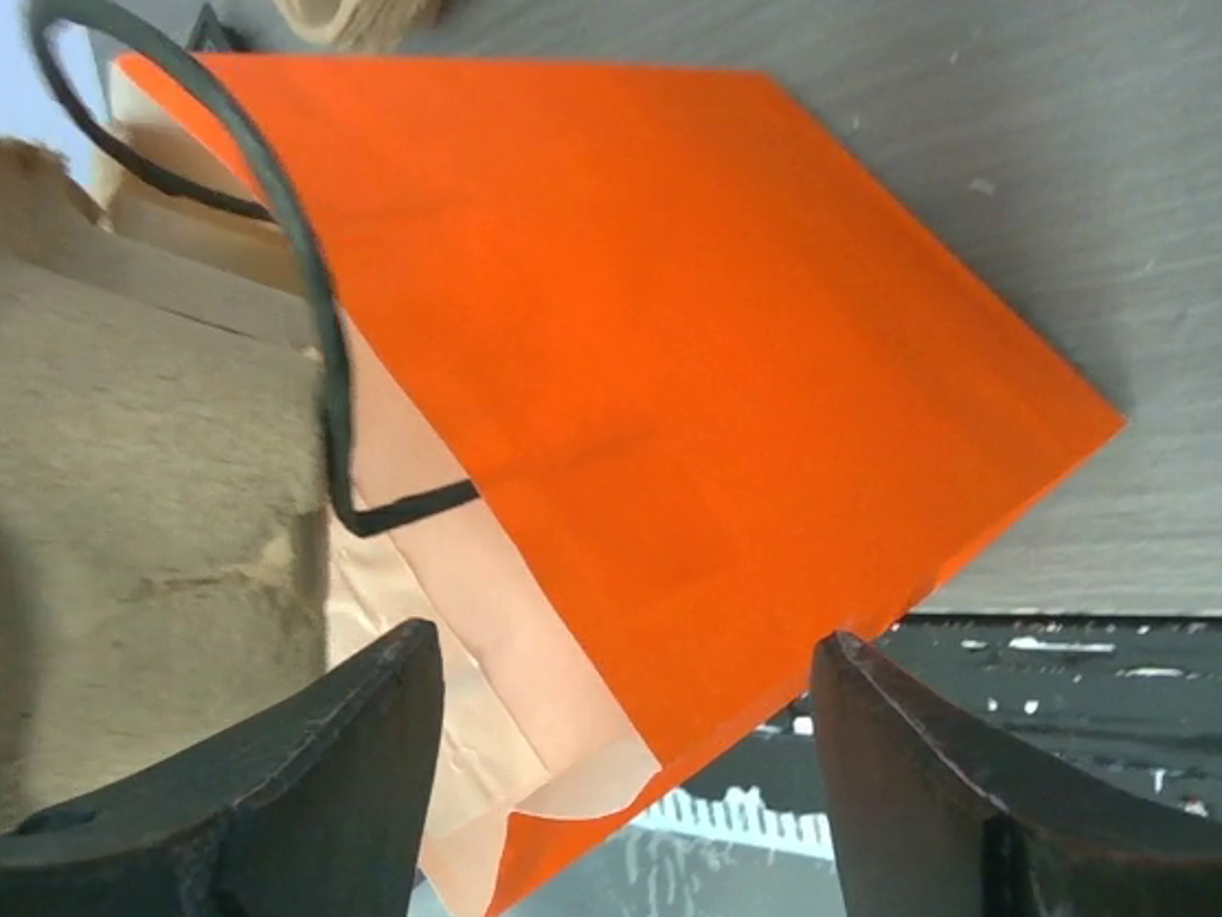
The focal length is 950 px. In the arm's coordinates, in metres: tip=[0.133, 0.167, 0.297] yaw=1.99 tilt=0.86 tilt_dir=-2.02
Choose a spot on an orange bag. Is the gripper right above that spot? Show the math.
Orange bag: pixel (755, 415)
Spot straight below the gripper: (934, 504)
Gap right in the picture ~ -0.035 m
Gap up in the picture ~ 0.024 m
Picture right, in the arm's axes = (cos(yaw), sin(yaw)) = (cos(1.99), sin(1.99)) = (-0.407, 0.913)
Picture up, in the arm's axes = (-sin(yaw), cos(yaw)) = (-0.913, -0.407)
Move = gap right * picture right + gap up * picture up = -0.035 * (-0.407, 0.913) + 0.024 * (-0.913, -0.407) = (-0.008, -0.042) m
Goal = tip + move = (0.133, 0.167) + (-0.008, -0.042) = (0.125, 0.125) m
Distance to move = sqrt((-0.008)**2 + (-0.042)**2) = 0.043 m
Lined up (within 0.02 m)? 0.043 >= 0.02, so no
